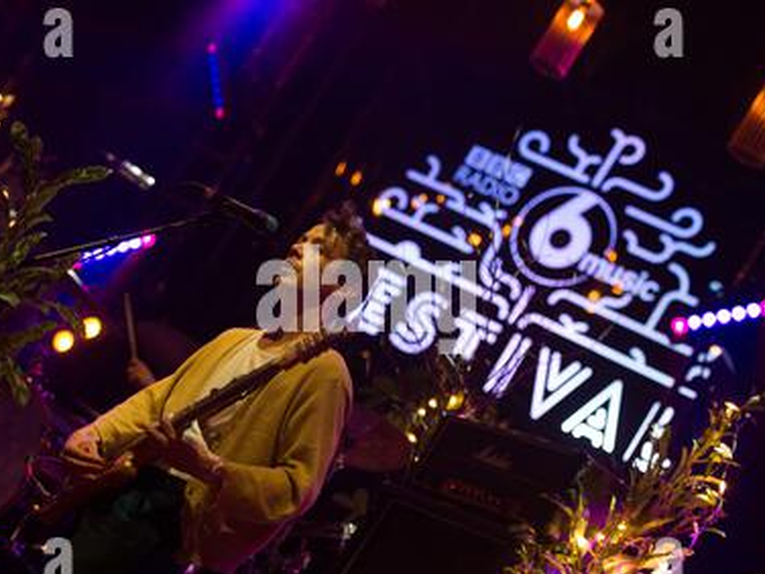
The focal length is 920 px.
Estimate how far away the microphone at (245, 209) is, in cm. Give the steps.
Edges: (204, 193), (278, 228)
True size across the line of sight ≈ 28.7 cm
Size in pixels = sqrt((278 - 204)^2 + (228 - 193)^2) = 82 px
Distance = focal length * true size / size in pixels = 920 * 28.7 / 82 = 322.0 cm
